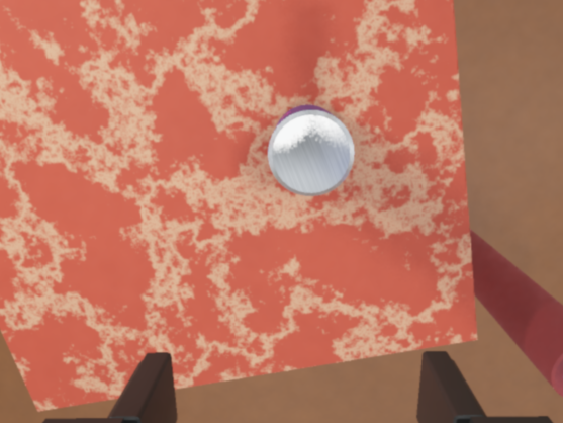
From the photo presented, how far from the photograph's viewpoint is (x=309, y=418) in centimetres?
134.0

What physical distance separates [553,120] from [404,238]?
2.712 ft

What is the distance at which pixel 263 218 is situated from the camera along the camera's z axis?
0.491 meters

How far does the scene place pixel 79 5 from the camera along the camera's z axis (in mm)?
434

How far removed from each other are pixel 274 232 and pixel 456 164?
22.0 centimetres

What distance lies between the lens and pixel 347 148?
1.166 feet

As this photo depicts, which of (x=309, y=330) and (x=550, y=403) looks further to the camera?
(x=550, y=403)

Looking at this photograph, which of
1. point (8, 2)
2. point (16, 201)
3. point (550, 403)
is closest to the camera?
point (8, 2)

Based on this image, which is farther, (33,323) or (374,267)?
(33,323)

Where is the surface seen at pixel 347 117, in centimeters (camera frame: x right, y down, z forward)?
(7.1, -10.1, 45.5)

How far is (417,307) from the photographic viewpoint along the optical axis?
1.698ft

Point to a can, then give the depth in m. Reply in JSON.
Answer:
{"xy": [310, 151], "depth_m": 0.357}

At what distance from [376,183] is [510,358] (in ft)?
3.580

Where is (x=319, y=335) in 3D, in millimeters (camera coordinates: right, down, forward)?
(49, 158, 533)

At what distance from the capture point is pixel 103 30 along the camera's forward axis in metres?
0.440

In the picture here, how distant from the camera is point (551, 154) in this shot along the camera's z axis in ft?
3.534

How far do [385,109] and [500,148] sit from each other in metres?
0.777

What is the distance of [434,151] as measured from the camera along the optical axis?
0.462m
